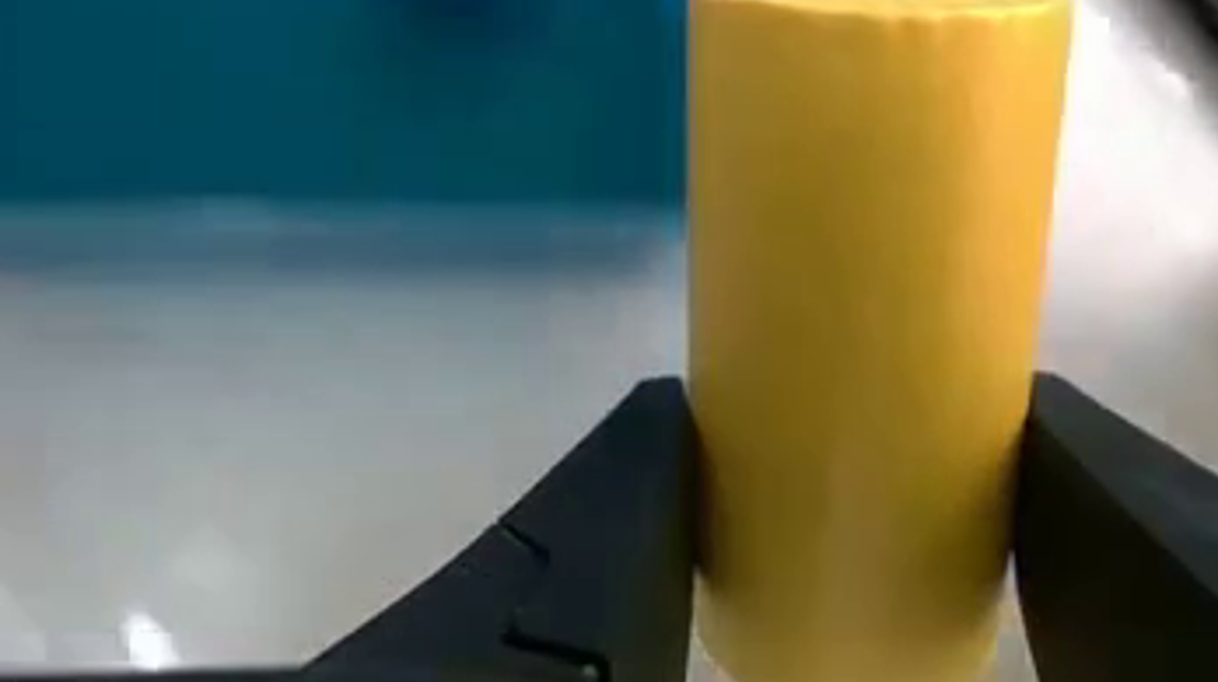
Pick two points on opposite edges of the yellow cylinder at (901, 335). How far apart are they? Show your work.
Physical span ≈ 2.8 cm
Endpoints: (691, 335), (1034, 335)
Span in pixels = 1034 - 691 = 343 px
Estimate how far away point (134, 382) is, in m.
0.236
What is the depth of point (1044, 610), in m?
0.093
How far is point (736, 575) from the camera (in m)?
0.098
